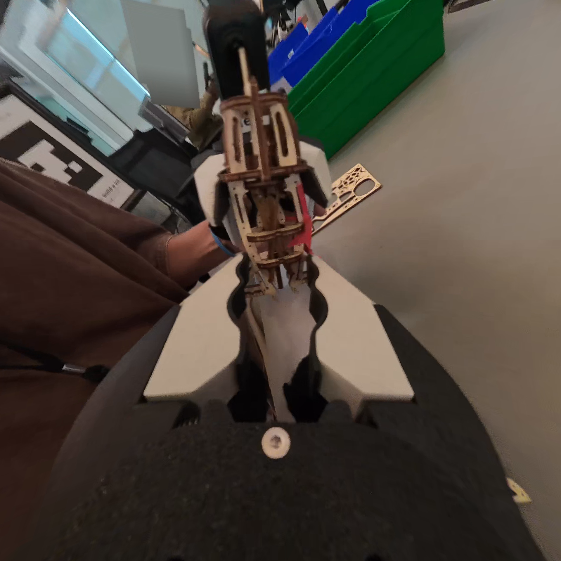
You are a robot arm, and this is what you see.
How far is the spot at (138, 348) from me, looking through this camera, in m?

0.075 meters

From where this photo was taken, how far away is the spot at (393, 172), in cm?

32.6 centimeters

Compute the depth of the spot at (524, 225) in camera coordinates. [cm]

18.9 centimeters

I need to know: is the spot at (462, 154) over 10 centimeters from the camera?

Yep

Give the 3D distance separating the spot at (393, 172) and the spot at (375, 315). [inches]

12.3 inches

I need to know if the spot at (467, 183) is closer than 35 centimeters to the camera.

Yep

